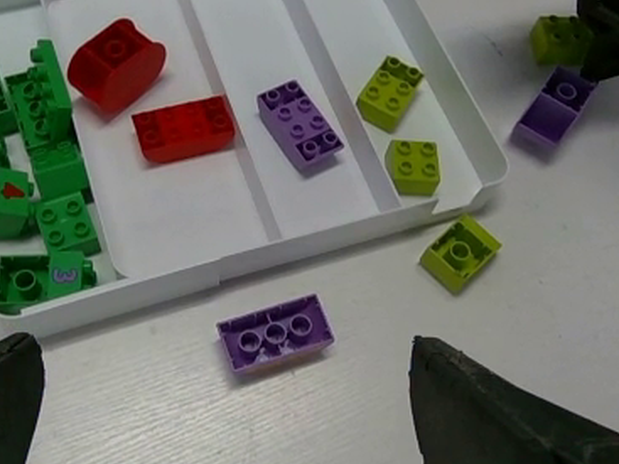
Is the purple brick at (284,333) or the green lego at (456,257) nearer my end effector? purple brick
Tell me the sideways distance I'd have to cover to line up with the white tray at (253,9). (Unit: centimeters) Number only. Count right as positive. 0.8
